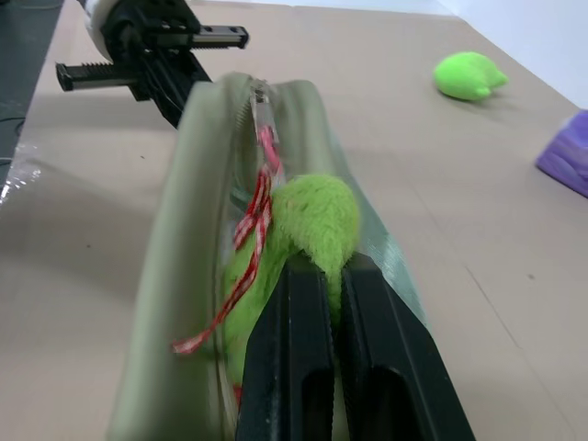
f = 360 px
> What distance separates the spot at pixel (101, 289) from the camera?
about 0.261 metres
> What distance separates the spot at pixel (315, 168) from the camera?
about 0.137 metres
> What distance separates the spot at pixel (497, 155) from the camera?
about 0.441 metres
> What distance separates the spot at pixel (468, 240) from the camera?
about 0.337 metres
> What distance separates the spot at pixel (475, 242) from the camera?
about 0.338 metres
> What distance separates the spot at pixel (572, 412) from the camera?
about 0.243 metres
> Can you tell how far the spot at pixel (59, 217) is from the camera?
about 0.298 metres
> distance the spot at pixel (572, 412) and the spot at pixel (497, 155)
about 0.295 metres
